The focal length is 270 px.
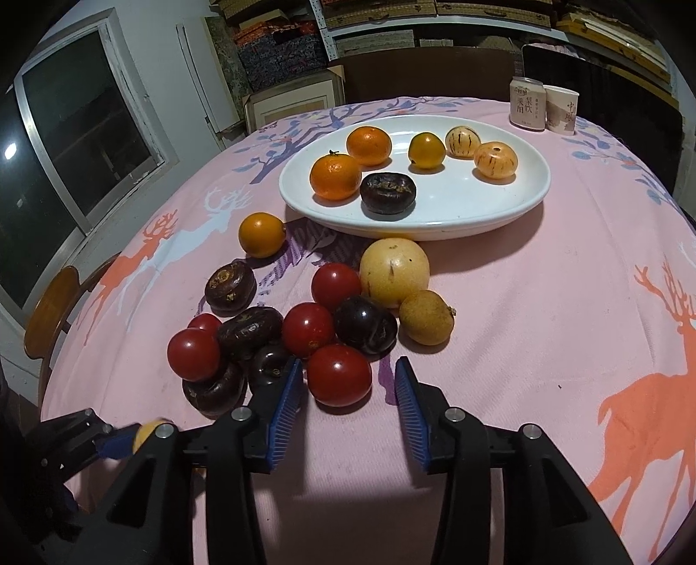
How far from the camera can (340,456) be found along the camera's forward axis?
0.365 feet

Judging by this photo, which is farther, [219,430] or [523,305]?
[523,305]

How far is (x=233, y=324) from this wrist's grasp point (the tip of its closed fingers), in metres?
0.070

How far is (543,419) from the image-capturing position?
0.095 metres

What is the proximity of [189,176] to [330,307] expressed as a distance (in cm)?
148.3

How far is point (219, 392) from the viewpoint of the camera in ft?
0.411

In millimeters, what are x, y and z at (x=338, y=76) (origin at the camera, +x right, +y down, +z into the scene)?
(-58, -1083, 987)

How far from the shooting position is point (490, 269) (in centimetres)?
15.9

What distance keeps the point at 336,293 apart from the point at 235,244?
6.01 inches

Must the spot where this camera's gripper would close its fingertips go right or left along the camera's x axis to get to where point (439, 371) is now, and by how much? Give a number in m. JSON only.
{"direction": "right", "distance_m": 0.045}

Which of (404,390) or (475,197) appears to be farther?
(475,197)

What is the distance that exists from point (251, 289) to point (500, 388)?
0.174 m

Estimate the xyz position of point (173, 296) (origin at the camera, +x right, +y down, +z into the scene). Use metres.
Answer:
(-0.168, 0.000, 0.216)

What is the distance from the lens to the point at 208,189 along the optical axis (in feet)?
1.147

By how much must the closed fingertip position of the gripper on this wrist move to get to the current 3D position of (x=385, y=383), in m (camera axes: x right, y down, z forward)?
(0.017, 0.008, 0.002)

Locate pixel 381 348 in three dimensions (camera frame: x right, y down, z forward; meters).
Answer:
(0.015, 0.026, 0.131)

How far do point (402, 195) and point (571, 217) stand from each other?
6.24 inches

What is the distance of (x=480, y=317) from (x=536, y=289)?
4.7 centimetres

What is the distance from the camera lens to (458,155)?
24.6 centimetres

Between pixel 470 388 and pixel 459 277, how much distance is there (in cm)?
7.4

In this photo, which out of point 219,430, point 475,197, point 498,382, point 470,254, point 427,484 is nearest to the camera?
point 219,430

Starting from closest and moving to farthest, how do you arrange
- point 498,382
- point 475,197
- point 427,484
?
point 427,484 → point 498,382 → point 475,197

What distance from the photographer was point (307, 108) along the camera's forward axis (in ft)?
3.765

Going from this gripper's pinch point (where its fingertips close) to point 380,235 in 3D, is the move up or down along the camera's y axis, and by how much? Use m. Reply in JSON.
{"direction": "up", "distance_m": 0.074}

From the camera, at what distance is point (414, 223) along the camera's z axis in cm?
14.4

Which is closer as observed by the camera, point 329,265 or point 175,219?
point 329,265

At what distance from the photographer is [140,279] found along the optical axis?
261 millimetres
